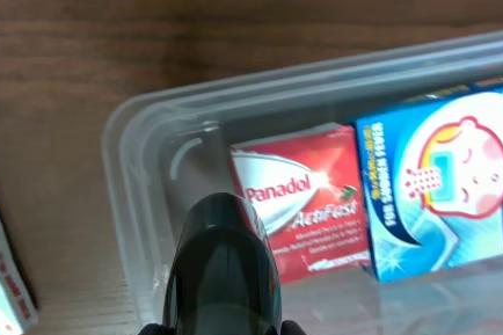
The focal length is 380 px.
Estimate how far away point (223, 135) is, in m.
0.24
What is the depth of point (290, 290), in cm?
25.7
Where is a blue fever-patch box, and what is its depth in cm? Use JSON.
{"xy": [469, 161], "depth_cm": 21.8}
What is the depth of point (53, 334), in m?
0.25
